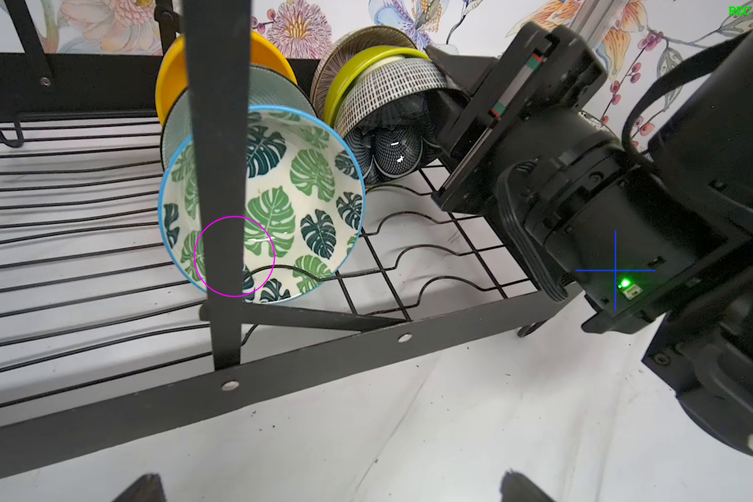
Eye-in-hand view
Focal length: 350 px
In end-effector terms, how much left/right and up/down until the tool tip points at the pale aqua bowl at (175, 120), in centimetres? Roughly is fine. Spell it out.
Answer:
Nine centimetres left, eight centimetres up.
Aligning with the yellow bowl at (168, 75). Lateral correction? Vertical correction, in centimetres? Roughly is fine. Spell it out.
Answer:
Eleven centimetres left, eleven centimetres up.
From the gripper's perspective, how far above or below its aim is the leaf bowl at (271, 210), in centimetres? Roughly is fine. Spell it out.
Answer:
Three centimetres up.
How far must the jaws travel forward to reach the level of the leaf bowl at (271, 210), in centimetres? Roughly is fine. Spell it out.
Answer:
Nineteen centimetres.
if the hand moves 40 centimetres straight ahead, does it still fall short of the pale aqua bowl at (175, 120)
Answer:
Nope.
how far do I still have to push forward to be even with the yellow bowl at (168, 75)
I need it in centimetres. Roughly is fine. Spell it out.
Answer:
Twenty-three centimetres.
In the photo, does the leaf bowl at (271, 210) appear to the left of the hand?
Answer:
Yep.
